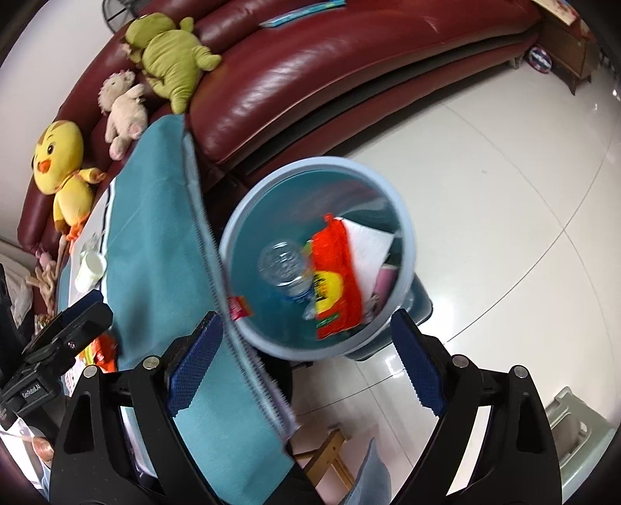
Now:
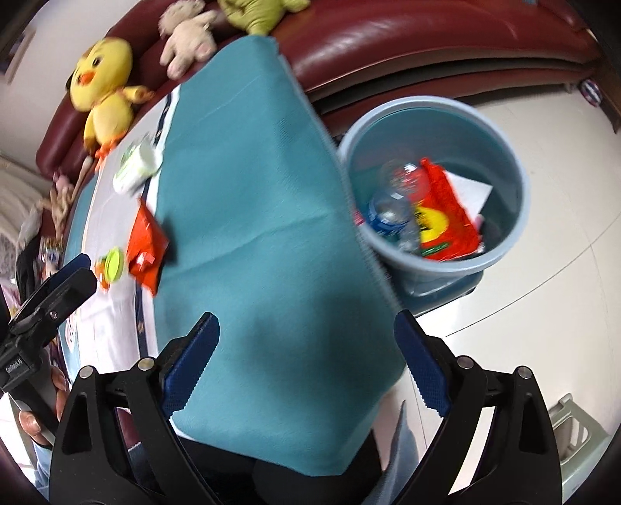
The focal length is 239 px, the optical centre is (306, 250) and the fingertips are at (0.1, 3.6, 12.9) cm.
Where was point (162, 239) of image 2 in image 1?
[108, 342]
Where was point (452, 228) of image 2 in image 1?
[345, 295]
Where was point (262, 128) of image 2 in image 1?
[153, 244]
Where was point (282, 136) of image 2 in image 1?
[163, 255]
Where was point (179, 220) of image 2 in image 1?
[120, 324]
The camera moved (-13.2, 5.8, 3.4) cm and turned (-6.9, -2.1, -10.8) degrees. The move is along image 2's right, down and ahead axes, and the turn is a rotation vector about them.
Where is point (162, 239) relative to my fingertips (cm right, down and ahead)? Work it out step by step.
In image 1: (108, 342)
Lens distortion: too large to triangulate
Depth ≈ 21.4 cm
Right of the camera ≈ -14.9 cm
Down from the camera ≈ -1.2 cm
Offset = (right, down, depth) - fingertips = (-14.9, -1.2, 21.4) - (0.1, 3.6, 12.9) = (-15.0, -4.8, 8.5) cm
Between the fingers? no
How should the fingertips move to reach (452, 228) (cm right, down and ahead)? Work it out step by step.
In image 1: (345, 295)
Lens distortion: too large to triangulate
Depth ≈ 25.7 cm
Right of the camera ≈ 18.1 cm
Down from the camera ≈ -2.7 cm
Offset = (right, down, depth) - fingertips = (18.1, -2.7, 25.7) - (0.1, 3.6, 12.9) = (18.0, -6.3, 12.8) cm
Between the fingers? no
